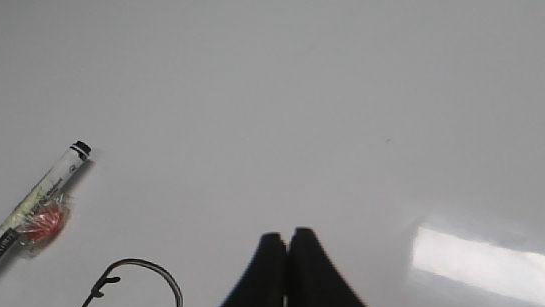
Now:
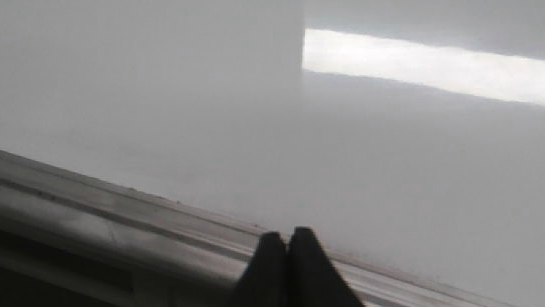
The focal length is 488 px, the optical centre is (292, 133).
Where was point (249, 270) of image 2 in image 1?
on the gripper
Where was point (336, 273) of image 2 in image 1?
on the gripper
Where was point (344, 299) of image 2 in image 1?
on the gripper
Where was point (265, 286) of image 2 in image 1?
on the gripper
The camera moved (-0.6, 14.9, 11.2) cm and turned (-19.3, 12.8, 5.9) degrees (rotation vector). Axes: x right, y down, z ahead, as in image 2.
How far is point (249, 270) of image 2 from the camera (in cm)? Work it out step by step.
In image 1: it moves with the camera, so can't triangulate
Depth ≈ 9.3 cm
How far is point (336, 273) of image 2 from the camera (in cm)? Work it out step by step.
In image 1: it moves with the camera, so can't triangulate
Depth ≈ 9.2 cm
